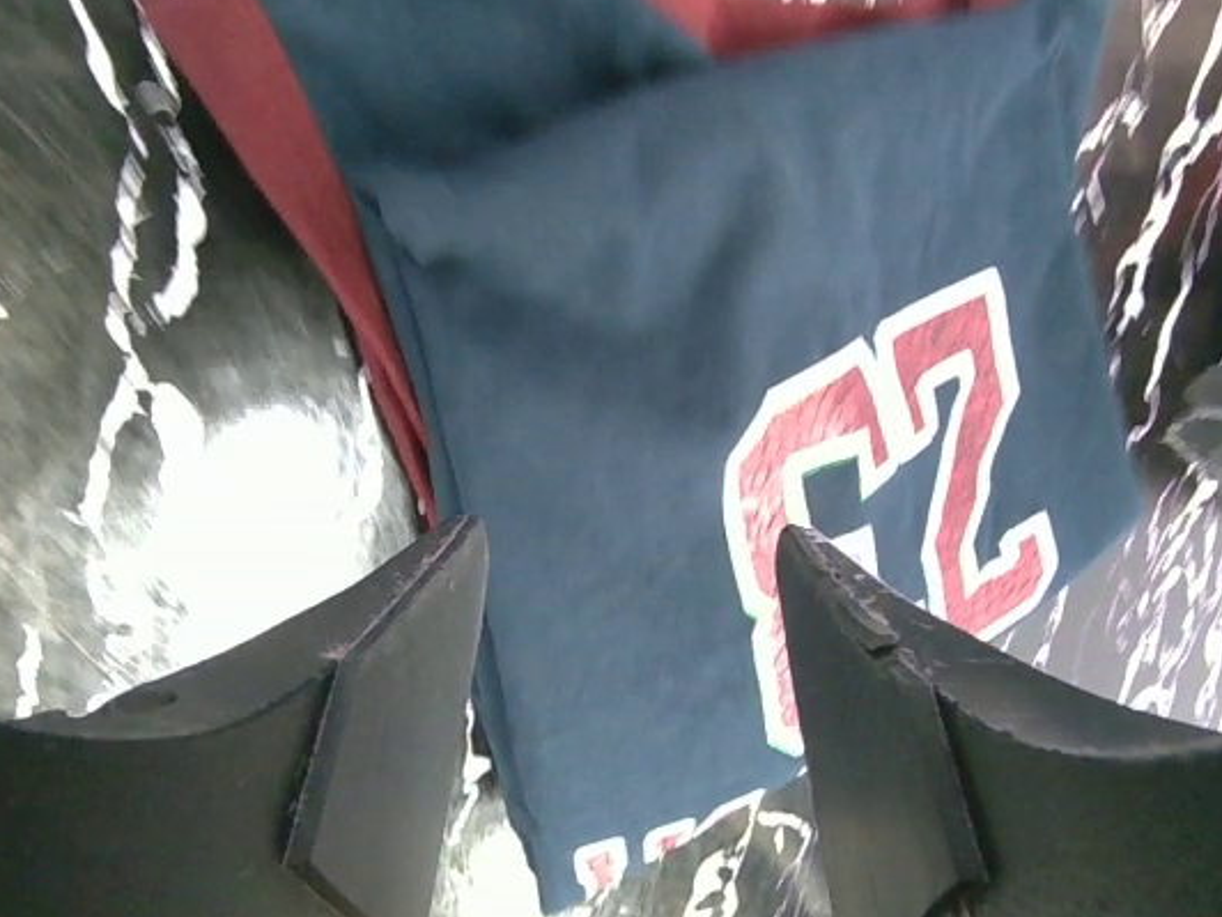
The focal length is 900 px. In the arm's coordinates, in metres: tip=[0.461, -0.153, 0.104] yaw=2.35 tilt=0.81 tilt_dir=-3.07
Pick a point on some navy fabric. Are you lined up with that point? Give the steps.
Navy fabric: pixel (630, 237)
Spot straight below the gripper: (482, 455)
Offset right in the image: about 0.036 m
Offset up in the image: about 0.045 m
Image right, in the arm's axes = (cos(yaw), sin(yaw)) = (cos(2.35), sin(2.35)) = (-0.703, 0.711)
Image up, in the arm's axes = (-sin(yaw), cos(yaw)) = (-0.711, -0.703)
Move = offset right * image right + offset up * image up = 0.036 * (-0.703, 0.711) + 0.045 * (-0.711, -0.703) = (-0.057, -0.006) m
New position = tip + move = (0.461, -0.153) + (-0.057, -0.006) = (0.404, -0.159) m
Length of the move = sqrt((-0.057)^2 + (-0.006)^2) = 0.057 m
Lined up (within 0.02 m)? 0.057 >= 0.02, so no
